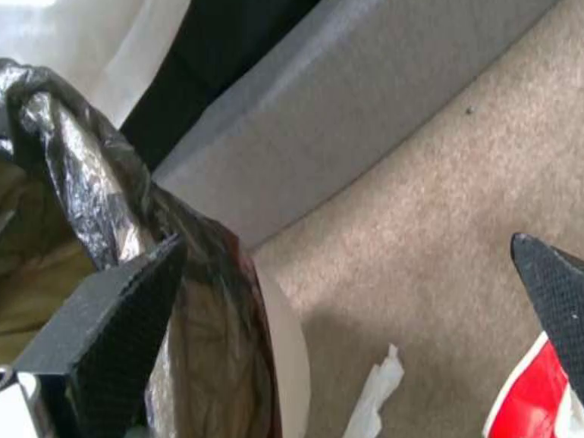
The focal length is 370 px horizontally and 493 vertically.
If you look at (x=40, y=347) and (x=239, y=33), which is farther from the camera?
(x=239, y=33)

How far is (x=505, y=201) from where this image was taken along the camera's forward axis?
400mm

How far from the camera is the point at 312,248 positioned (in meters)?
0.554

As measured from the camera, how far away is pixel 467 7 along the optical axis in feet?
1.213

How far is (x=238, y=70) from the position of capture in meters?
0.404

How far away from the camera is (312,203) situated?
544 millimetres

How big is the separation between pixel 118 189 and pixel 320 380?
1.302ft

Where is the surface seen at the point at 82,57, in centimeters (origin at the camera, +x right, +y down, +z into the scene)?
(-15.8, -9.1, 29.1)

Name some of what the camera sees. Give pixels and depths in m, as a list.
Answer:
- white tissue (368, 406): 0.421 m
- bin (88, 163): 0.138 m

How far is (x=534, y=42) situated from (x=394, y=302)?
289 mm

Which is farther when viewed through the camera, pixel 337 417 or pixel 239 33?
pixel 337 417

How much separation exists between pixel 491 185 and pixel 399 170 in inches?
4.76

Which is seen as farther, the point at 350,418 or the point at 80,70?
the point at 350,418

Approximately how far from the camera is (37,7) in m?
0.264

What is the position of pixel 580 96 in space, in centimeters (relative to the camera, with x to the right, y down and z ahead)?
(31.5, -10.1, 38.1)

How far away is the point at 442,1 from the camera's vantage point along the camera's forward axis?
1.174 feet

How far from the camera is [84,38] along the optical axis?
282mm

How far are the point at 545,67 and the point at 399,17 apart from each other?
0.197m
